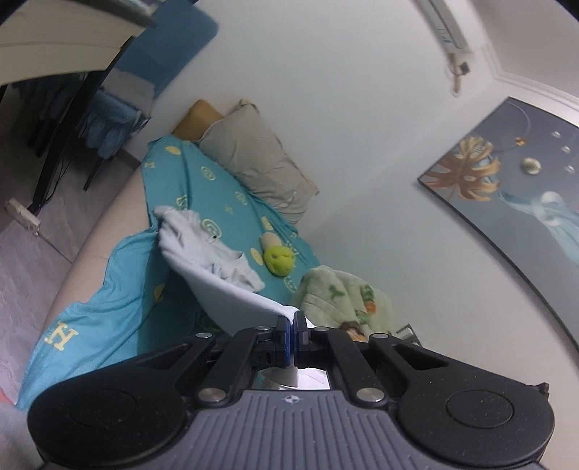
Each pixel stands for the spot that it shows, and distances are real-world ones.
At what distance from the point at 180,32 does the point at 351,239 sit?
1.485 metres

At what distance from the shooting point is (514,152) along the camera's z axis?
992mm

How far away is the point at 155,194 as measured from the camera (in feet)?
2.199

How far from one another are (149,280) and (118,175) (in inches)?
40.87

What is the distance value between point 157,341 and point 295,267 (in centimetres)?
82.7

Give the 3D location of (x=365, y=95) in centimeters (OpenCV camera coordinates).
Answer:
(42.2, -90.7, 133.5)

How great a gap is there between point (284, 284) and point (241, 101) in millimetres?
932

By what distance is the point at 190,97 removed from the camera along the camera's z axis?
3.777 ft

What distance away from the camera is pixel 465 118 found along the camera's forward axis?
4.474 feet

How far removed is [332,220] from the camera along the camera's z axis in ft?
5.793

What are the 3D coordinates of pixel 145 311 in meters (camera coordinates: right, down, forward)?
(-0.254, 0.104, 0.411)

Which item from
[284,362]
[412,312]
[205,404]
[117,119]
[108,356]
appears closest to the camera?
[205,404]

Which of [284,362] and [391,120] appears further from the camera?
[391,120]

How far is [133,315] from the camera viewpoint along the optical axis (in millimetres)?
386

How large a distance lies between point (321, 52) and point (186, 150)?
0.876 metres

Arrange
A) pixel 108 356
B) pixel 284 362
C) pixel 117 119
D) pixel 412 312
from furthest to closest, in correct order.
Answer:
pixel 412 312, pixel 117 119, pixel 108 356, pixel 284 362

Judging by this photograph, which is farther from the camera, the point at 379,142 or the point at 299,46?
the point at 379,142

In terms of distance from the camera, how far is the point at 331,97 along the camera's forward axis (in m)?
1.311

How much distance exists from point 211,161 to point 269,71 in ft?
1.858

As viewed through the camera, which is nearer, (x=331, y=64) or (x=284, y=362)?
(x=284, y=362)

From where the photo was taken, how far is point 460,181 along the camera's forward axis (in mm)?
1187

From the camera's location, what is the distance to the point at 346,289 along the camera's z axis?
31.22 inches

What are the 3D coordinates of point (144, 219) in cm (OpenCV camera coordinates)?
(-35.2, -7.8, 57.6)
